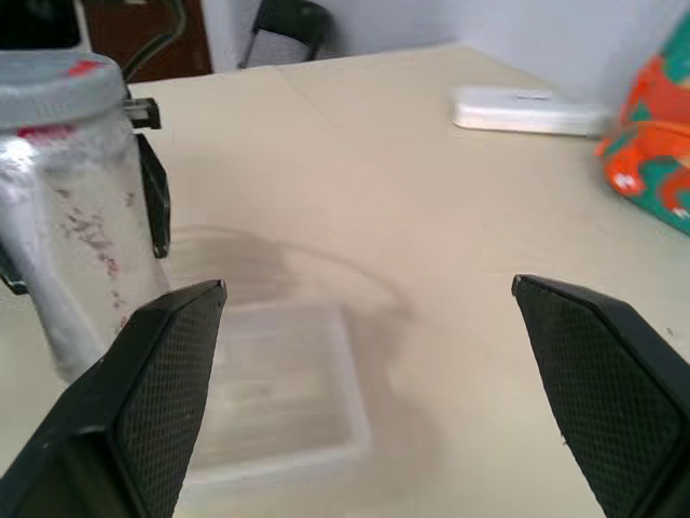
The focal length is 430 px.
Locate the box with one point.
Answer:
(280, 399)

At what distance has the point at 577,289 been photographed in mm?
82

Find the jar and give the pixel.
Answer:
[76, 217]

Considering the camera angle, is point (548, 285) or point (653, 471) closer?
point (653, 471)

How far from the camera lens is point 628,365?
0.208 feet

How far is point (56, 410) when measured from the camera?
0.057 meters

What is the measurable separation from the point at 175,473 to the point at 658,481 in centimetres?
7.3

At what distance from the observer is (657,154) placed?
1.442 feet

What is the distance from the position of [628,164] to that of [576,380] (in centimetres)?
48.9

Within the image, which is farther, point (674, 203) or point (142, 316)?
point (674, 203)

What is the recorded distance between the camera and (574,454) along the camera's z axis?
78mm

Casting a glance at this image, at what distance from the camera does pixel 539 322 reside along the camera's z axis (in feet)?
0.299

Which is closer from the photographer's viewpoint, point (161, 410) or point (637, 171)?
point (161, 410)

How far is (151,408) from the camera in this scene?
6.3cm

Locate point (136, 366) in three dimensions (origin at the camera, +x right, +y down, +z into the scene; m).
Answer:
(-0.030, 0.016, 0.062)

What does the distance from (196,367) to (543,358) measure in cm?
7.1

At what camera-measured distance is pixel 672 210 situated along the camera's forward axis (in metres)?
0.432

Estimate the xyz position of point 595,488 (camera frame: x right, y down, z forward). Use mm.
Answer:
(43, 39, 71)

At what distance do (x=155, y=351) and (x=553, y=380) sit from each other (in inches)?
2.95
